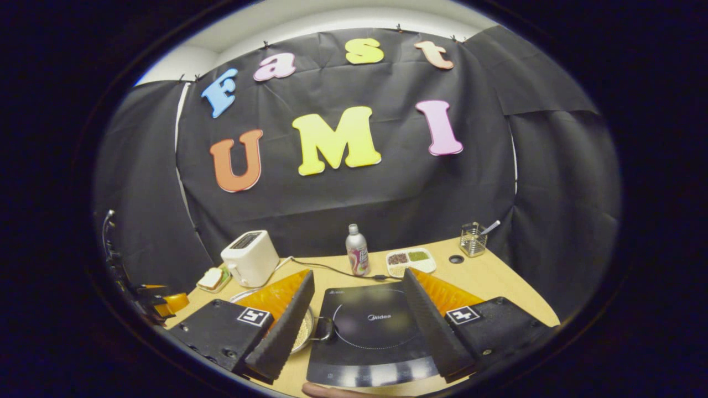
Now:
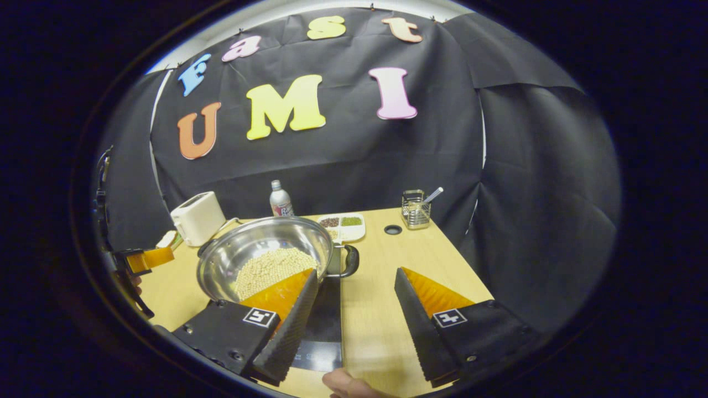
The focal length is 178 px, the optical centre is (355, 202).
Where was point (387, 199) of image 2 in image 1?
[439, 229]
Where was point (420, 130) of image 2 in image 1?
[463, 162]
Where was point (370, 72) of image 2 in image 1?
[417, 105]
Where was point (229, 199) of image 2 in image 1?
[281, 237]
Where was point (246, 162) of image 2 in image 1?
[299, 198]
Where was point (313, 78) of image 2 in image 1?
[363, 111]
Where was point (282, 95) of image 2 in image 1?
[333, 127]
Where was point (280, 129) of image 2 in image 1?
[335, 165]
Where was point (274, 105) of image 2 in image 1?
[325, 139]
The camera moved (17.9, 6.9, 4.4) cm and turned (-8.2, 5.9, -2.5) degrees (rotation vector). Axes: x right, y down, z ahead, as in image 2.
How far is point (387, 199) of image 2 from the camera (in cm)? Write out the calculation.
Same point in image 1: (439, 229)
Lens distortion: too large to triangulate
Depth by eye ~ 82.5 cm
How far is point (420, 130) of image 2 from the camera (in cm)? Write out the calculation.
Same point in image 1: (463, 162)
Lens distortion: too large to triangulate
Depth by eye ~ 70.7 cm
